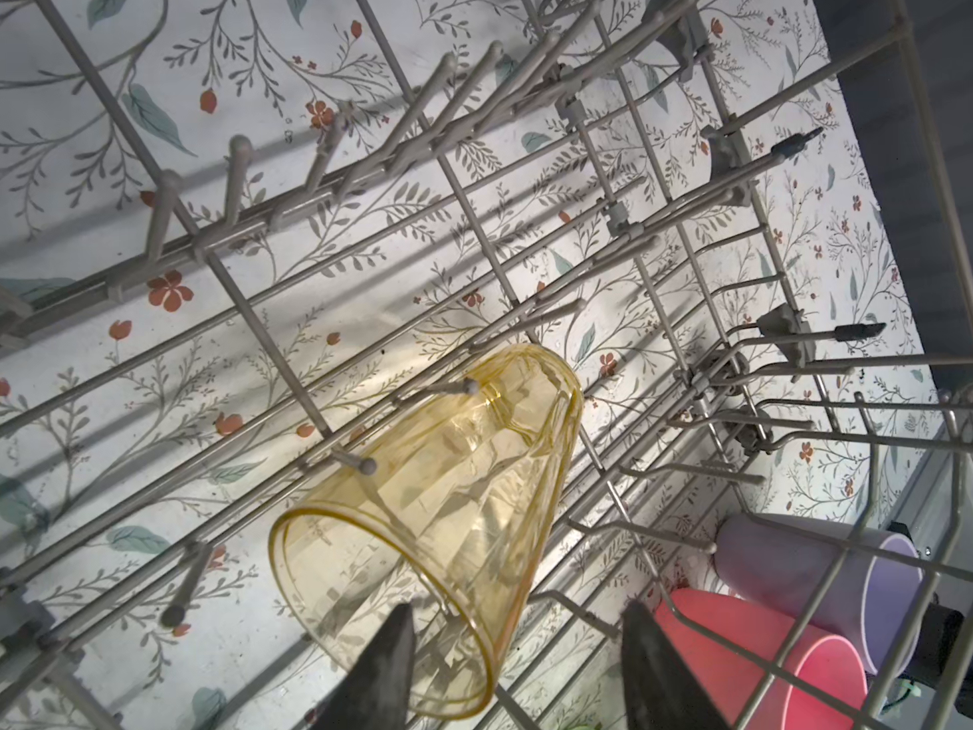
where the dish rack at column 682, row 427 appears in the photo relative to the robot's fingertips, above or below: above
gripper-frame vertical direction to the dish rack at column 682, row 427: down
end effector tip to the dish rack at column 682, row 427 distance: 0.247 metres
